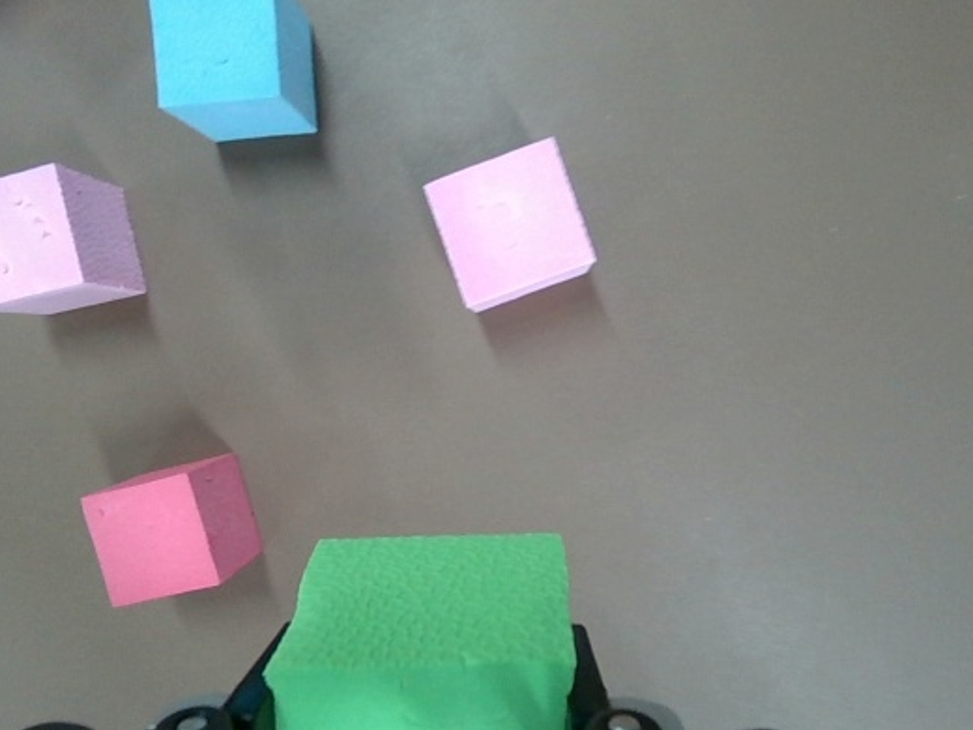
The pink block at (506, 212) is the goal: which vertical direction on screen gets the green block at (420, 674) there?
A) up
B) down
A) up
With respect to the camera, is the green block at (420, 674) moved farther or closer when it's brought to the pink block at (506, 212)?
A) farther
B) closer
A) farther
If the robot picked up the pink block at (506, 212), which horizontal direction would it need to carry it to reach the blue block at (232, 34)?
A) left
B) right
A) left
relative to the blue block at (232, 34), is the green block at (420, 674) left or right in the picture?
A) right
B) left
A) right
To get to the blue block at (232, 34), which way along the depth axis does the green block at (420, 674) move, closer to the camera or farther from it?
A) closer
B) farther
B) farther
